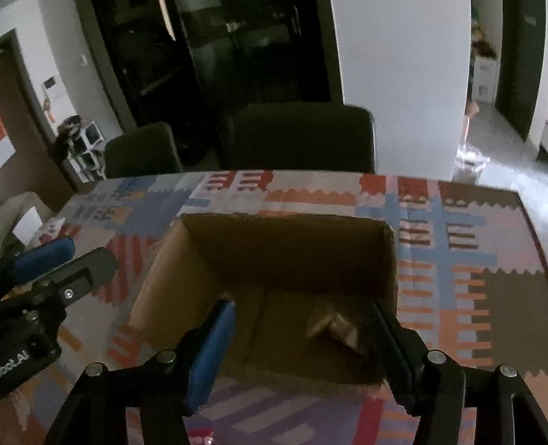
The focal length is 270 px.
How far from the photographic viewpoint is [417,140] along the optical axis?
114.5 cm

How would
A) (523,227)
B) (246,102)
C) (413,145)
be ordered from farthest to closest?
(246,102) → (413,145) → (523,227)

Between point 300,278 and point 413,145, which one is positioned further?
point 413,145

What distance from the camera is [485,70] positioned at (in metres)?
1.942

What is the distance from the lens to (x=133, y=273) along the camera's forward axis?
1.546 ft

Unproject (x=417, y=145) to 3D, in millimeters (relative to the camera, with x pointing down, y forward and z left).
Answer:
(-400, 1162, -712)

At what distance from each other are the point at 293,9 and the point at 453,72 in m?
0.778

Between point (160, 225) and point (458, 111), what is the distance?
1.289 metres

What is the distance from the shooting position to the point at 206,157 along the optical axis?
1870 millimetres

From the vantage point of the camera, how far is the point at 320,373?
0.895 feet

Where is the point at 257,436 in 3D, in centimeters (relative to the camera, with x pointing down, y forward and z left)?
(24.8, 23.5, 2.8)

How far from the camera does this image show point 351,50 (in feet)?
3.078

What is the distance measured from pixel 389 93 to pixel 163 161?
38.88 inches

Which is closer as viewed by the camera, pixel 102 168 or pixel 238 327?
pixel 238 327

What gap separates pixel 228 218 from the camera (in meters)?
0.276

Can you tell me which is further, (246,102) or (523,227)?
(246,102)

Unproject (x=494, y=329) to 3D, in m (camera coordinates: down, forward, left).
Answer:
(0.141, 0.238, -0.289)

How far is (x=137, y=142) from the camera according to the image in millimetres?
797

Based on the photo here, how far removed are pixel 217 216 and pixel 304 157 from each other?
38.0 cm

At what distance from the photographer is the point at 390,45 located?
2.822 ft

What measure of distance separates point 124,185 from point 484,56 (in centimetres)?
356.3

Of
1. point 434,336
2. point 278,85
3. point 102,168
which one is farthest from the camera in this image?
point 102,168

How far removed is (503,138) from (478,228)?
2.354m
